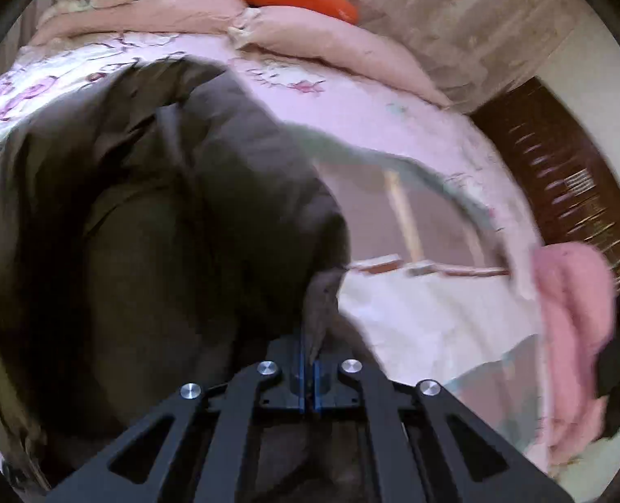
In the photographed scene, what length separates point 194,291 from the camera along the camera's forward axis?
139 mm

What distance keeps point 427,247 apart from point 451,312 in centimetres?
7.7

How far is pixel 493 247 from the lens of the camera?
35.3 centimetres

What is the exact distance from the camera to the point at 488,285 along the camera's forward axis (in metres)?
0.290

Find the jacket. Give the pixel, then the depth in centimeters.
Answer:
[170, 232], 14.3 centimeters

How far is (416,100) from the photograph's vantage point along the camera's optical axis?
1.697 ft

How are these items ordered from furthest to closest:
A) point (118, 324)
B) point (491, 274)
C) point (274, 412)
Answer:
point (491, 274)
point (118, 324)
point (274, 412)

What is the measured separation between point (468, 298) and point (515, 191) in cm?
69.6

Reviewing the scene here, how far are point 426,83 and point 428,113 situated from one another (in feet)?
0.685

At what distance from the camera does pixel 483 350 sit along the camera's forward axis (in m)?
0.224

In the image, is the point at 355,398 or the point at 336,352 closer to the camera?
the point at 355,398

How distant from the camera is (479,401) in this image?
189mm

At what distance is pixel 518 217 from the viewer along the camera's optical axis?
1.696 ft

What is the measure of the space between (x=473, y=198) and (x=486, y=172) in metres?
0.240

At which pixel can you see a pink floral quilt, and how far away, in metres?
(312, 102), 0.297 metres

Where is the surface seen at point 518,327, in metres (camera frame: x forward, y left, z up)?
(0.296, -0.346, -0.124)

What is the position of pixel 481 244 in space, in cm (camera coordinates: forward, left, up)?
(32.9, -26.9, 1.2)

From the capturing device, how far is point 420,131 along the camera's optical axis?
1.345 feet

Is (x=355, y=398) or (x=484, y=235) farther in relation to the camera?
(x=484, y=235)

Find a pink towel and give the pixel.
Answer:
(570, 294)
